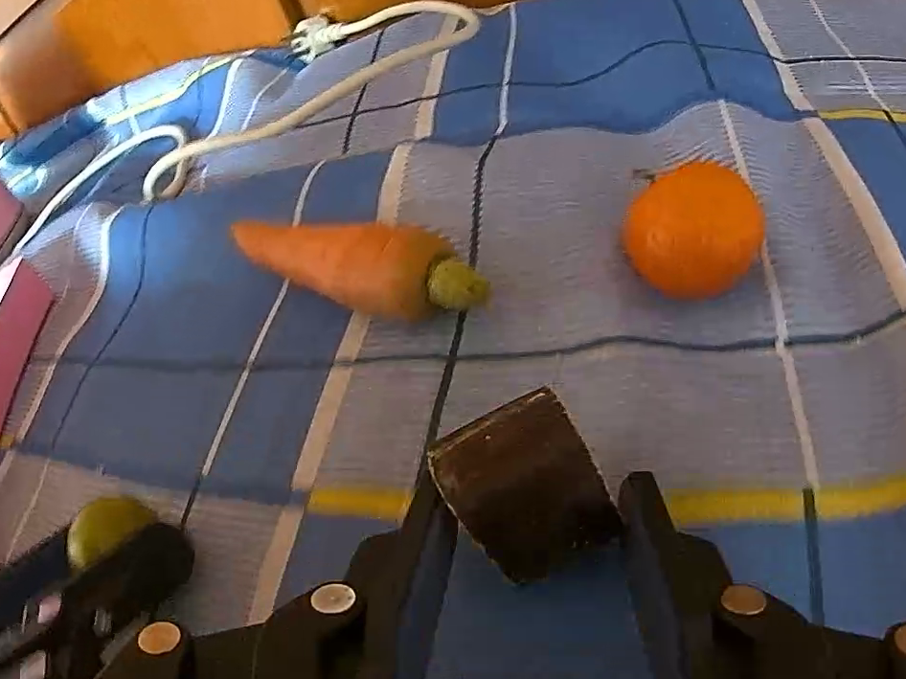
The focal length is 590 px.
Question: Not the length, the width: how wide is the dark brown block?
Answer: 2.7 centimetres

